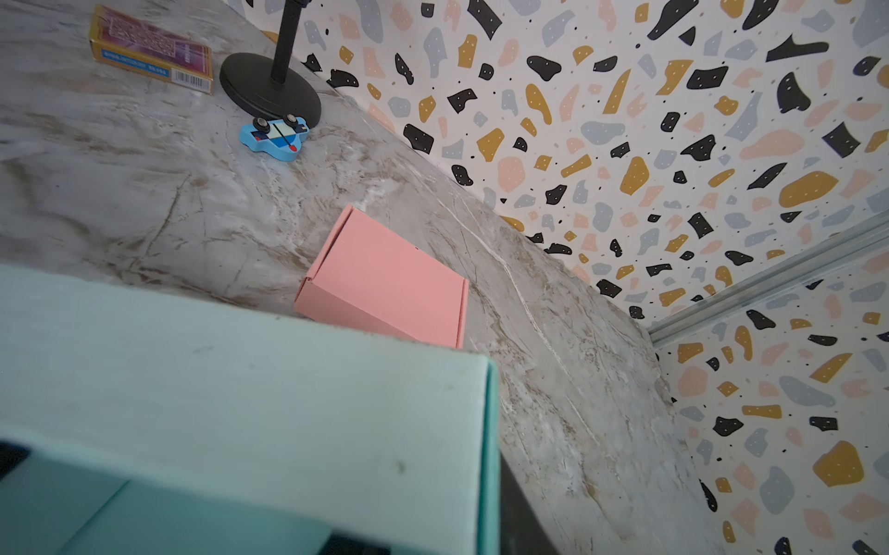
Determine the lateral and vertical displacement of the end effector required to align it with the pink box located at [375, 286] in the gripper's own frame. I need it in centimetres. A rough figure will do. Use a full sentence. Aligning the claw with the pink box located at [375, 286] in the gripper's own frame takes 5 centimetres left and 5 centimetres down.
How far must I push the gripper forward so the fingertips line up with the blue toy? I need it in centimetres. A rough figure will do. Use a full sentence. The fingertips would come level with the blue toy after a forward move of 31 centimetres.
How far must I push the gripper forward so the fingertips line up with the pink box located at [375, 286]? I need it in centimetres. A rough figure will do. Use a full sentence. The fingertips would come level with the pink box after a forward move of 18 centimetres.
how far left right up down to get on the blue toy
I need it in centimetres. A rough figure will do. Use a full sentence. Pointing the fingers straight at the blue toy calls for a shift of 17 centimetres left and 6 centimetres up.
